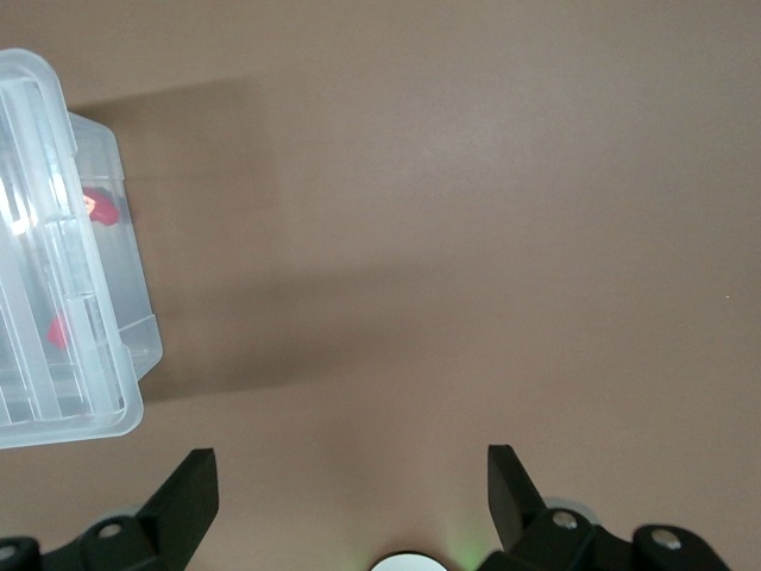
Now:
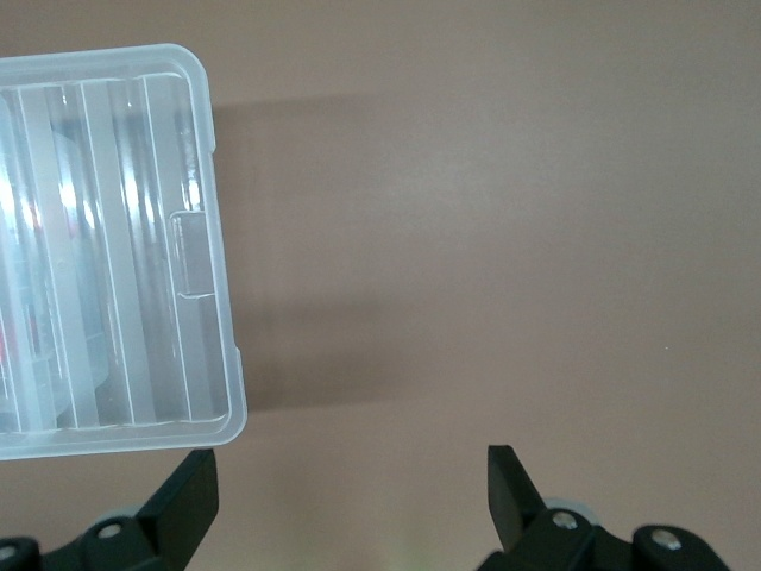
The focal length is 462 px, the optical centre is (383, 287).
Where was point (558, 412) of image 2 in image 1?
[614, 370]
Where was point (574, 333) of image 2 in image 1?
[630, 288]
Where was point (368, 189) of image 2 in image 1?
[406, 151]
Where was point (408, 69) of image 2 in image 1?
[442, 18]
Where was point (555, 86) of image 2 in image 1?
[604, 22]
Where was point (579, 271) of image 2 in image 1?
[634, 223]
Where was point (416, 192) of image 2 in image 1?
[458, 150]
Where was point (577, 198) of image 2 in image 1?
[630, 144]
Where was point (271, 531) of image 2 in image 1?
[330, 497]
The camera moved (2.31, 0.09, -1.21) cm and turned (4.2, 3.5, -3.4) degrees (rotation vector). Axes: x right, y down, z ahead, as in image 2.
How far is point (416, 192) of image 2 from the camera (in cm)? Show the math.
In image 1: (458, 150)
Lens distortion: small
Corrected for the turn = (458, 150) rotated by (-4.2, -3.5, 3.4) degrees = (435, 191)
Disparity in x = 435 - 416 = 19 px
Pixels from centre = 435 - 383 = 52 px
Depth = (focal length * move right - pixels from centre * move ahead) / disparity = (462 * 2.31 - 52 * (-1.21)) / 19 = (1067.22 - (-62.92)) / 19 = 1130.14 / 19 = 59.5 cm
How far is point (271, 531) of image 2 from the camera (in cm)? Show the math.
In image 1: (330, 497)
Lens distortion: small
Corrected for the turn = (330, 497) rotated by (-4.2, -3.5, 3.4) degrees = (285, 537)
Disparity in x = 285 - 271 = 14 px
Pixels from centre = 285 - 383 = -98 px
Depth = (focal length * move right - pixels from centre * move ahead) / disparity = (462 * 2.31 - (-98) * (-1.21)) / 14 = (1067.22 - 118.58) / 14 = 948.64 / 14 = 67.8 cm
